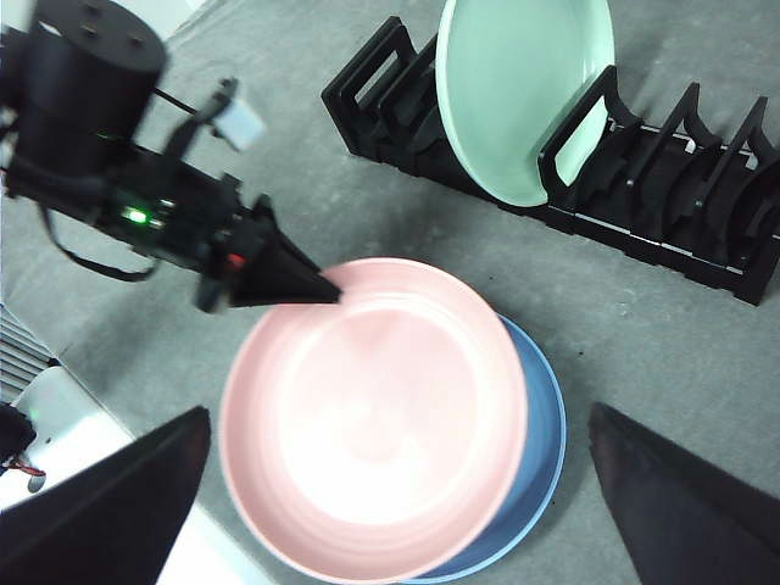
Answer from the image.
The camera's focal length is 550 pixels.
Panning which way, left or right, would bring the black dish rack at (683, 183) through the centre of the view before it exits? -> right
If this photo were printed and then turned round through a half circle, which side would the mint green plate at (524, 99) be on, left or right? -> left
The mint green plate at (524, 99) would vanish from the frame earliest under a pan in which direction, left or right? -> left
